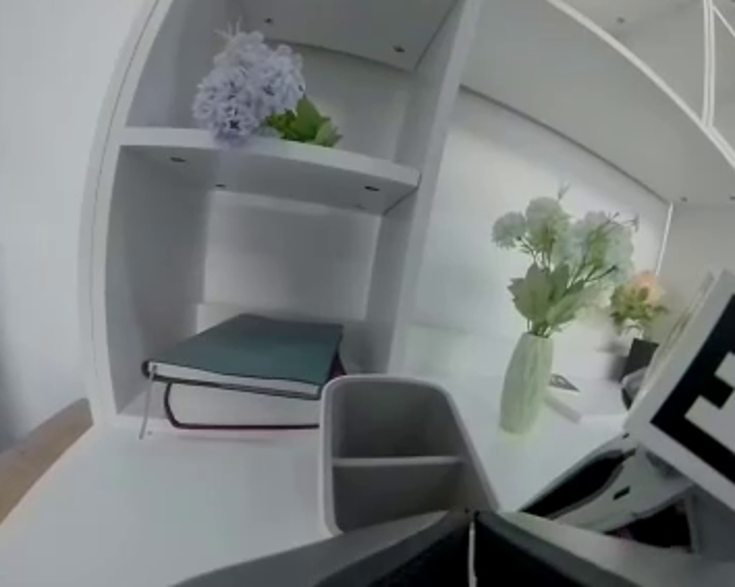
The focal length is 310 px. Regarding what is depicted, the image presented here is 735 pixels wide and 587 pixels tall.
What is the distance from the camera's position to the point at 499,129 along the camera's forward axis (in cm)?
51.7

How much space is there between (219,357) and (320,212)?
294mm

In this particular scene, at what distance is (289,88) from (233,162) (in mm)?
101

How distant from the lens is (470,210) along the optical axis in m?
0.531

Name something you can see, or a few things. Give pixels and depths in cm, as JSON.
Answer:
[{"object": "dark book", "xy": [248, 355], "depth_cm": 29.5}]

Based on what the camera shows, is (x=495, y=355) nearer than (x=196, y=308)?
No

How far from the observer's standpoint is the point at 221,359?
277mm

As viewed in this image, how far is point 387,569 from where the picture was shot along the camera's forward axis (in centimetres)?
5.3

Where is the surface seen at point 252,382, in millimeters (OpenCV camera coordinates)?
(-93, 67, 248)

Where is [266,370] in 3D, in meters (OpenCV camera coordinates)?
(-0.085, 0.061, 0.263)

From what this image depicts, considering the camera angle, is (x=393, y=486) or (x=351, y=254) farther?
(x=351, y=254)

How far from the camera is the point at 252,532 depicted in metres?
0.179

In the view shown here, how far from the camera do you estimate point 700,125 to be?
0.289 metres

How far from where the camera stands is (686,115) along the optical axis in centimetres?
28.9

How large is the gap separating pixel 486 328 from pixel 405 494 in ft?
1.461

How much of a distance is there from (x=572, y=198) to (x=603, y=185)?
0.098m

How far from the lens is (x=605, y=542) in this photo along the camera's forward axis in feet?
0.158

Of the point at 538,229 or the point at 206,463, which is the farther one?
the point at 538,229
